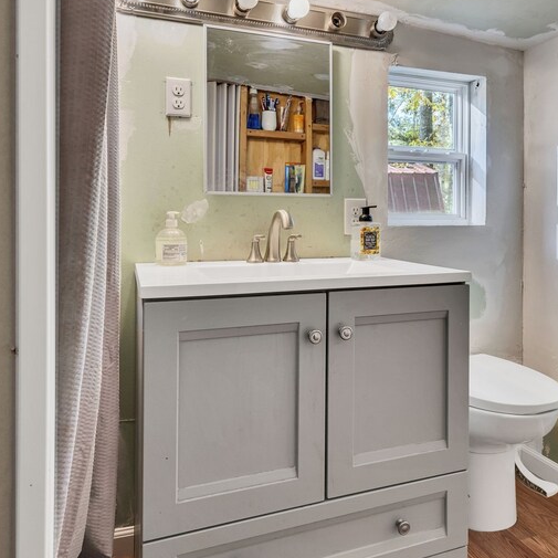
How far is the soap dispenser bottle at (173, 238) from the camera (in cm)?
145.5
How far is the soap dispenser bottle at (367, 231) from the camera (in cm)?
166.9
